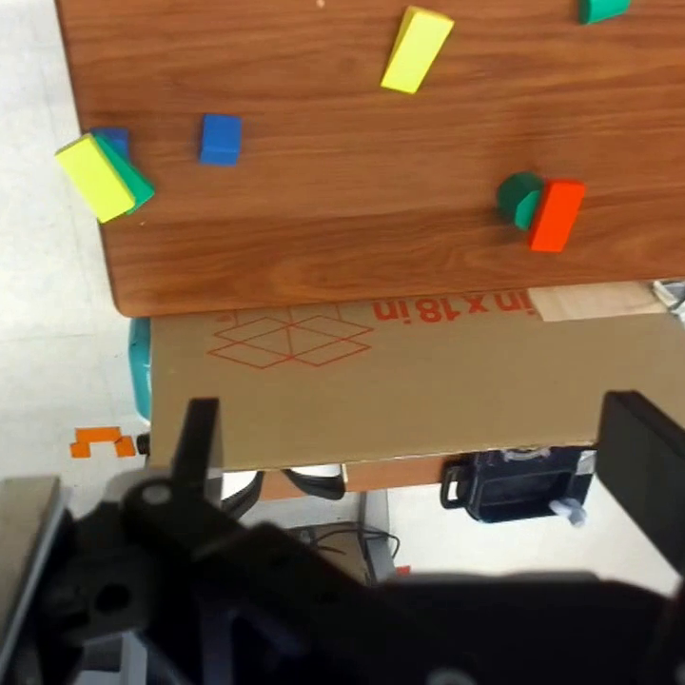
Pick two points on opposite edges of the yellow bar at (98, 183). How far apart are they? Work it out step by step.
Physical span ≈ 5.8 cm
Opposite edges: (72, 144), (119, 214)
Span in pixels = √((119 − 72)² + (214 − 144)²) = 84 px
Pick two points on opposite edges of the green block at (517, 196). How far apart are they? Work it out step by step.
Physical span ≈ 4.4 cm
Opposite edges: (509, 220), (527, 172)
Span in pixels = √((527 − 509)² + (220 − 172)²) = 51 px
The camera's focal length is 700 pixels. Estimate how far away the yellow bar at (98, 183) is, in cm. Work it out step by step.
Depth = focal length × physical span ÷ span in pixels = 700 × 5.8 ÷ 84 = 48.3 cm
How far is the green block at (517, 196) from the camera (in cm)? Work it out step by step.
Depth = focal length × physical span ÷ span in pixels = 700 × 4.4 ÷ 51 = 60.4 cm
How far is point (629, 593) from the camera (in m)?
0.09
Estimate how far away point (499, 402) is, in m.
0.60
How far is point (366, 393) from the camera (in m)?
0.60
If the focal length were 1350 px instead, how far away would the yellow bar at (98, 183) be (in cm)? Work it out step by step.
Depth = focal length × physical span ÷ span in pixels = 1350 × 5.8 ÷ 84 = 93.2 cm
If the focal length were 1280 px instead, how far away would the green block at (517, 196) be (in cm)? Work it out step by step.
Depth = focal length × physical span ÷ span in pixels = 1280 × 4.4 ÷ 51 = 110.4 cm
